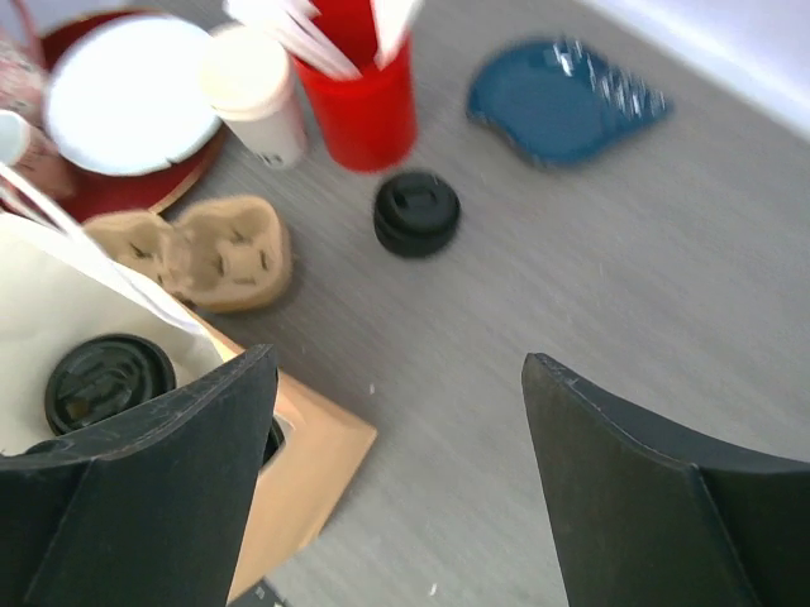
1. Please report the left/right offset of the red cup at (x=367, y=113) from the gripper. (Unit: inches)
left by 1.4
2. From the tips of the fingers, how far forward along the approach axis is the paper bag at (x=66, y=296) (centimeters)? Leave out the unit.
12.4
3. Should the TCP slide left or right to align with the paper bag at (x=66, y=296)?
left
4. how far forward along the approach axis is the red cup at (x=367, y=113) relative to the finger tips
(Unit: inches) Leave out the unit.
13.4
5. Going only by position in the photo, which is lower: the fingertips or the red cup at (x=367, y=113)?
the fingertips
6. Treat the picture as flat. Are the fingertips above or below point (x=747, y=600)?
above
